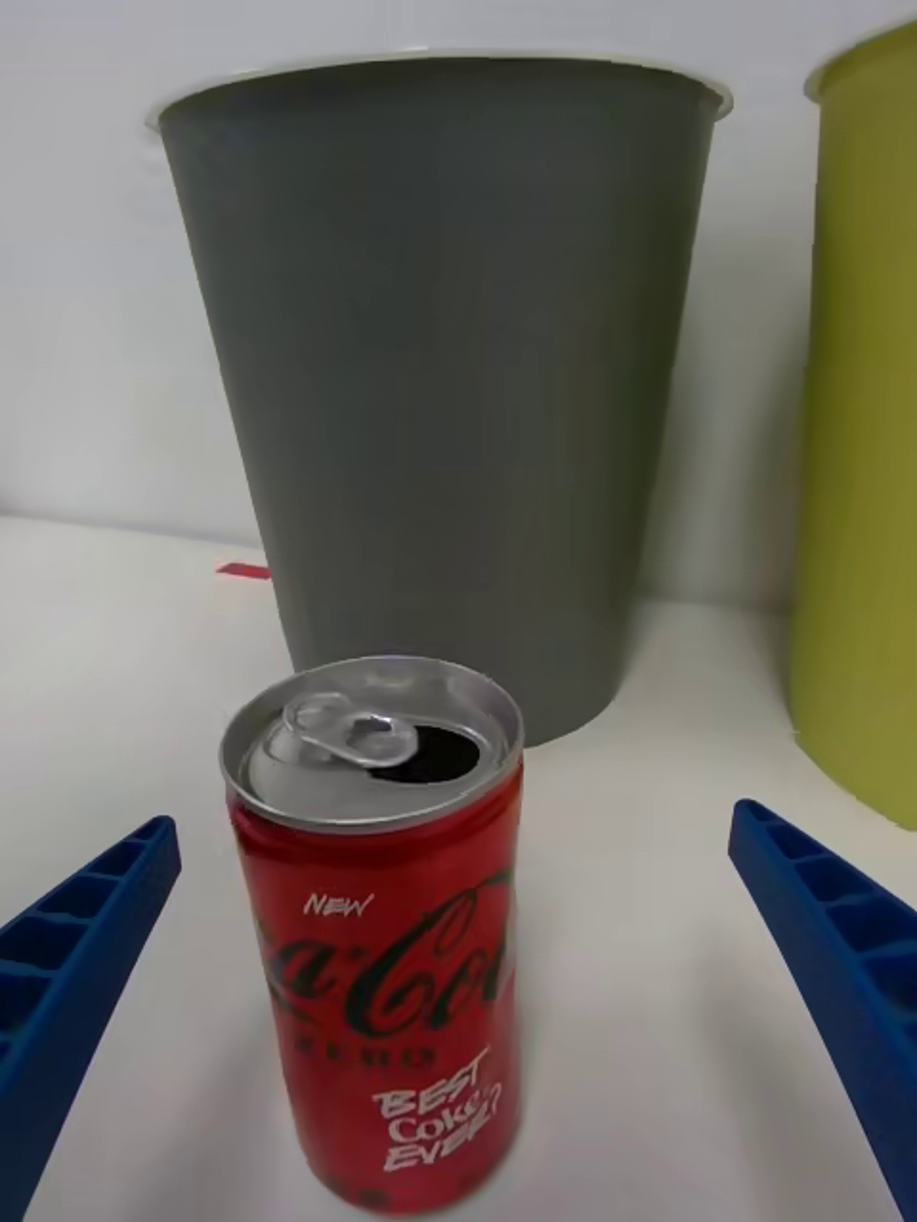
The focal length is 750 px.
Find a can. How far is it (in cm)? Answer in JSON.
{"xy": [377, 842], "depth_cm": 11.1}
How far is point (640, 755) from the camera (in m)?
0.295
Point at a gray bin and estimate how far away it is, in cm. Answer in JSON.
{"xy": [447, 358], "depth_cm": 22.5}
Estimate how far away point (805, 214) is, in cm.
32.9
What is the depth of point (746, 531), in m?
0.401
